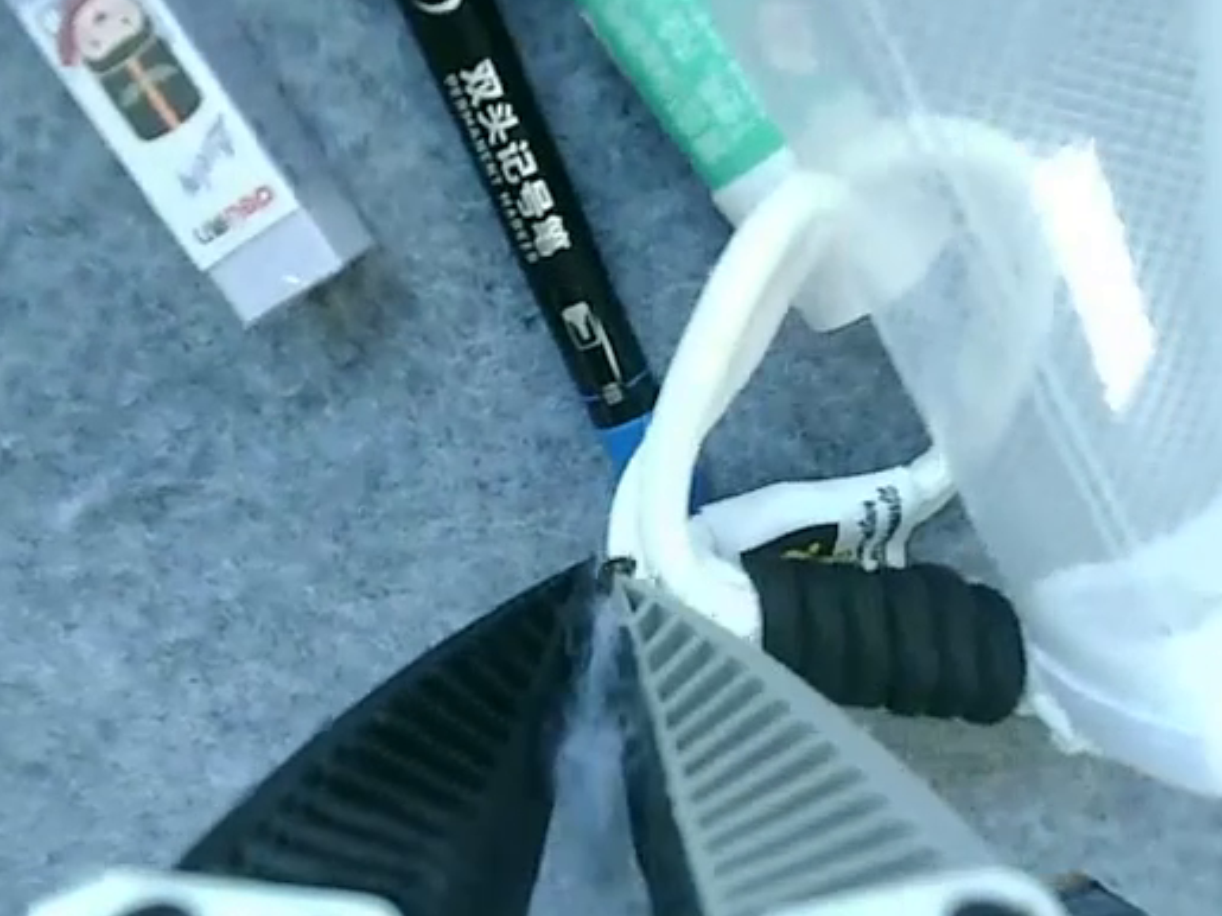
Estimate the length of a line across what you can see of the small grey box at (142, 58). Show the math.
Actual size: about 2.1 cm
Edge pixels: (78, 105), (223, 2)
Size in pixels = sqrt((223 - 78)^2 + (105 - 2)^2) = 178 px
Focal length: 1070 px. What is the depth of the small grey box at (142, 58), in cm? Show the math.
Distance from the camera = focal length * actual size / size in pixels = 1070 * 2.1 / 178 = 12.6 cm
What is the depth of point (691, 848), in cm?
8.7
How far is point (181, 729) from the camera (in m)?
0.173
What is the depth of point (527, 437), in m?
0.152
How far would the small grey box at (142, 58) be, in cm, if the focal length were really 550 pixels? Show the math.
Distance from the camera = focal length * actual size / size in pixels = 550 * 2.1 / 178 = 6.5 cm
